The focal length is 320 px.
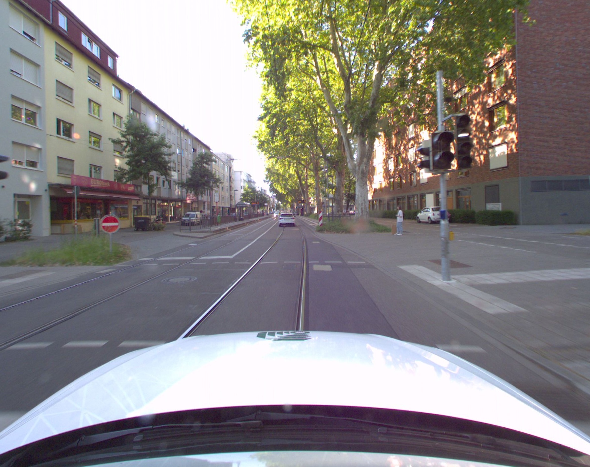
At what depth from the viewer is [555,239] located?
13436 millimetres

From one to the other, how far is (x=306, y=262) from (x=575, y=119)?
2474 cm

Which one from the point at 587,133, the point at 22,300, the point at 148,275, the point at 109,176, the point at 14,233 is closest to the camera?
the point at 22,300

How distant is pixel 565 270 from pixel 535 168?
1950cm

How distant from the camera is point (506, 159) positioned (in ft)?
79.2

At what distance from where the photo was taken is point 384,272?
328 inches

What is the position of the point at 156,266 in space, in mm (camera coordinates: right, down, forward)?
(-4113, 959, 9384)

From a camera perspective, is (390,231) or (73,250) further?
(390,231)

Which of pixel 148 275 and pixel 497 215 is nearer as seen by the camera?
pixel 148 275

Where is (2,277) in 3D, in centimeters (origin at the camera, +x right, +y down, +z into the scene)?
(-785, 116, 835)

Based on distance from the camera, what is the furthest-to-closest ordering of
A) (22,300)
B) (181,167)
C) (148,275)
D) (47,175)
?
(181,167)
(47,175)
(148,275)
(22,300)

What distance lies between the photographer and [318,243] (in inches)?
590

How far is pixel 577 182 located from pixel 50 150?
37020mm

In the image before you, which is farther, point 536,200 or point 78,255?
point 536,200

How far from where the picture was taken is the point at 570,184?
23163 millimetres

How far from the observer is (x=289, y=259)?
34.0ft

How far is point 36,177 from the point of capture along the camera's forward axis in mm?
20369

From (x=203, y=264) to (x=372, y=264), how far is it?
4.95 metres

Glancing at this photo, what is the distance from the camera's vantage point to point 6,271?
9087 millimetres

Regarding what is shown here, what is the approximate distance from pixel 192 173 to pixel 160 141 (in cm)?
1694

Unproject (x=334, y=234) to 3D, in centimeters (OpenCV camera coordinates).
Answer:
(233, 1, 1959)

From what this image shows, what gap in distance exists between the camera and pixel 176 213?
156 feet

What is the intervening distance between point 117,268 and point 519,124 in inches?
1026
